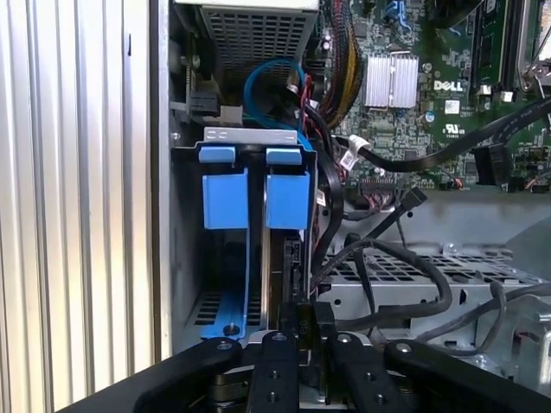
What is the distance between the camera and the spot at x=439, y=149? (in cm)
30.5 centimetres.
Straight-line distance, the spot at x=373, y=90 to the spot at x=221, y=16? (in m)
0.173 metres.
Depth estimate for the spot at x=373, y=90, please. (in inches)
11.4 inches.
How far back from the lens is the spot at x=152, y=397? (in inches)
3.4 inches.
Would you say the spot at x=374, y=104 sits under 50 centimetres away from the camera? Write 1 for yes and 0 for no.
1
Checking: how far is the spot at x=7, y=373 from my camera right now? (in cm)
31.8 centimetres.
